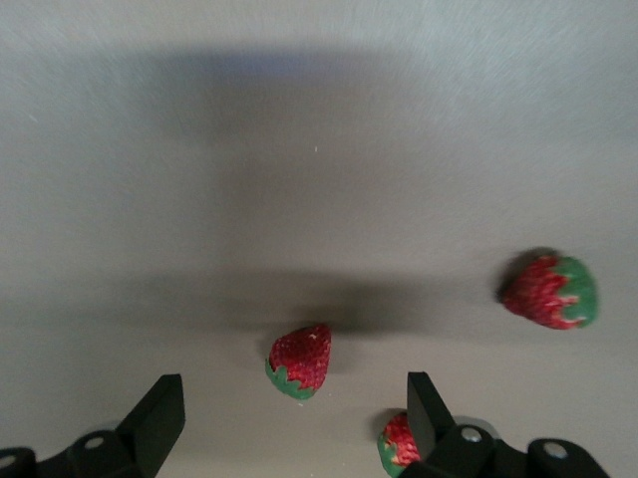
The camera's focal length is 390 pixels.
**Question:** closest to cam between point <97, 399> and point <92, 41>?
**Answer:** Point <92, 41>.

**Question:** What is the direct line distance between point <97, 399> and point <394, 186>?
**Answer:** About 221mm.

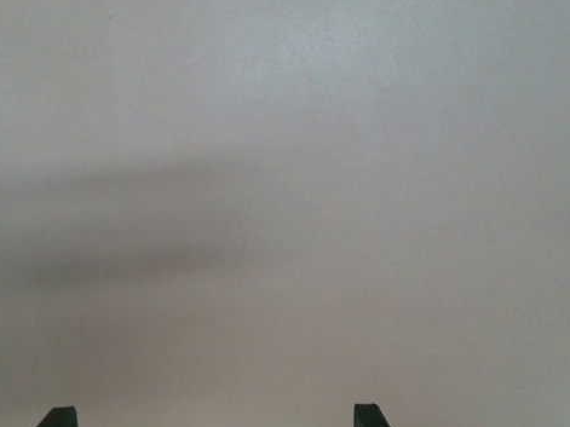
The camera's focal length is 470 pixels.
**Question:** closest to cam between point <99, 26> and point <558, 252>?
**Answer:** Point <99, 26>.

**Question:** What is the direct line distance between point <558, 252> and point <283, 40>?
**Answer:** About 456mm.

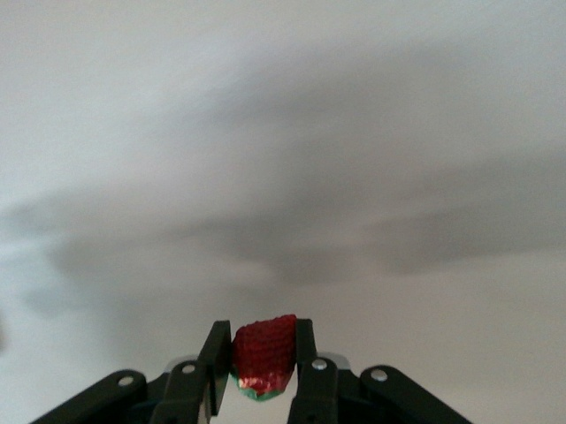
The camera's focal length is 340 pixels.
**Question:** closest to cam between point <462, 20> and point <289, 155>?
**Answer:** Point <462, 20>.

**Question:** What is the direct line distance between point <326, 328> and point <348, 244>?
**Answer:** About 78mm.

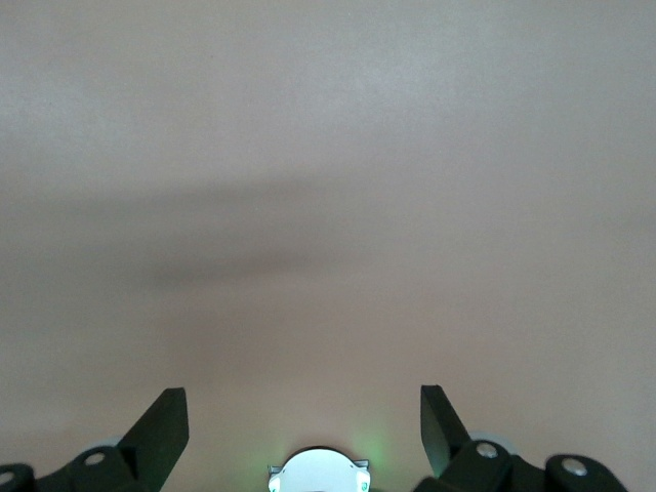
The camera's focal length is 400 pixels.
**Question:** closest to cam between point <101, 82> and point <451, 341>?
**Answer:** Point <101, 82>.

**Question:** What is the direct line distance between point <297, 331> and point <567, 85>?
**Answer:** About 539mm.

